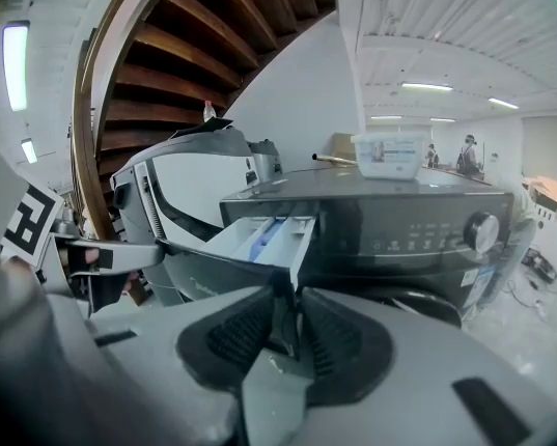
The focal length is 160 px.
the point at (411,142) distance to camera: 21.2 cm.
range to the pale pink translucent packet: Not in the image.
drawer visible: Yes.
